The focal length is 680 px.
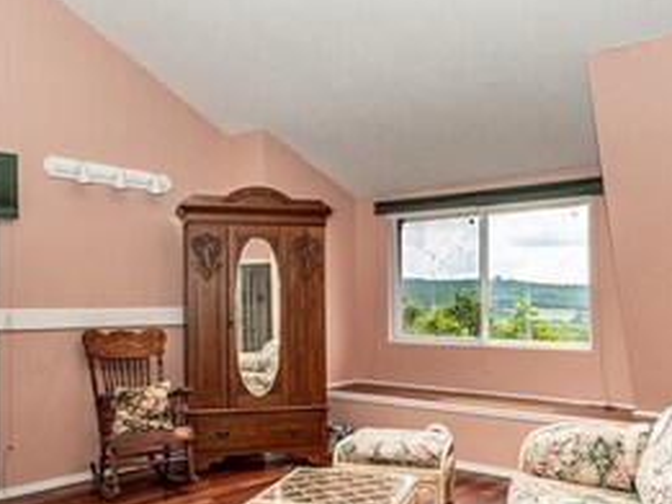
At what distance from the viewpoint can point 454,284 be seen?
571cm

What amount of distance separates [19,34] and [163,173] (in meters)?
1.27

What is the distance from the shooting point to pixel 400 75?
14.0 ft

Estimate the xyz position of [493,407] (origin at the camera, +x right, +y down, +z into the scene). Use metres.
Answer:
(1.07, 1.08, 4.66)

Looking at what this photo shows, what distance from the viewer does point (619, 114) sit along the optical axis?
143 inches

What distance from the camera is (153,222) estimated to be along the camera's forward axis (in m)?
4.77

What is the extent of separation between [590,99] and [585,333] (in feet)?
5.96

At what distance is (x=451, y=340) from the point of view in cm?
563

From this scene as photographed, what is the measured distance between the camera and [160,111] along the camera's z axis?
487cm

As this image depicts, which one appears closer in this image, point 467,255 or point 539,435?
point 539,435

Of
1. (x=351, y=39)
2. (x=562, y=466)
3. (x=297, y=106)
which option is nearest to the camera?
(x=562, y=466)

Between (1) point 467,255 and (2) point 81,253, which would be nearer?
(2) point 81,253

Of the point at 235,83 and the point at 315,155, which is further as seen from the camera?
the point at 315,155

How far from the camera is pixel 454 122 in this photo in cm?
468

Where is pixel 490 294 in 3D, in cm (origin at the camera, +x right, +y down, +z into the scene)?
(124, 35, 551)

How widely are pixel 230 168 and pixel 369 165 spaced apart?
3.69 feet

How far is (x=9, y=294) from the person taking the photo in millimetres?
3971

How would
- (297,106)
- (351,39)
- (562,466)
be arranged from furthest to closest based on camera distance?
(297,106), (351,39), (562,466)

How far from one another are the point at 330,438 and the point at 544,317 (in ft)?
6.16

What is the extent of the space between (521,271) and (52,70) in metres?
3.66

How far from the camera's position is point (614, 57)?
3.58m

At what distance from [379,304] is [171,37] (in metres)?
2.91

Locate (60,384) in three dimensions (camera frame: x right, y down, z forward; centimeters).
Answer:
(-175, 85, 418)
